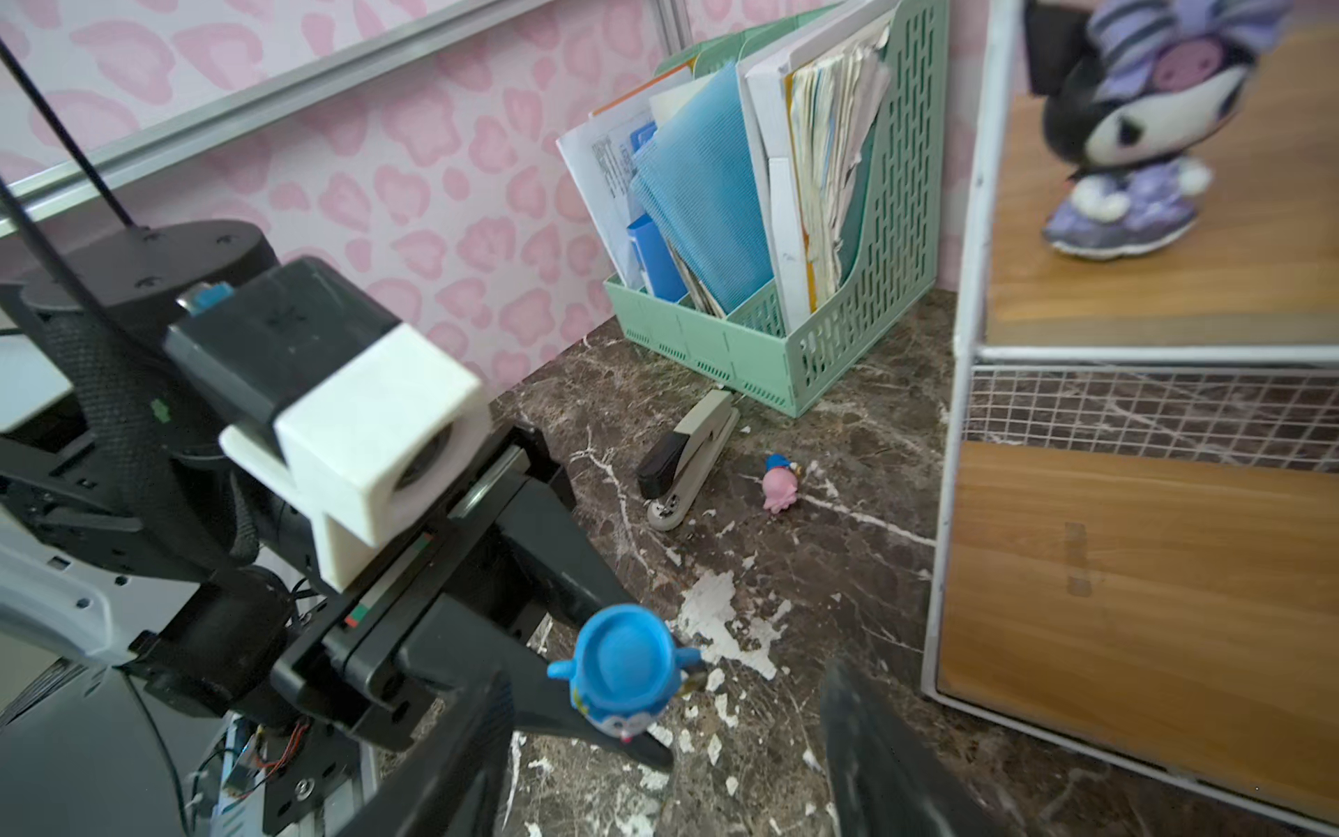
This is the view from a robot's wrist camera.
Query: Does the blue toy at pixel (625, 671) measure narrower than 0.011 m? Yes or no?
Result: no
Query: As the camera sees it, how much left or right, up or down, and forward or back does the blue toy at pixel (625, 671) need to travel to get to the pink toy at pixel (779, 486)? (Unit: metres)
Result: 0.107 m to the right, 0.003 m up, 0.287 m forward
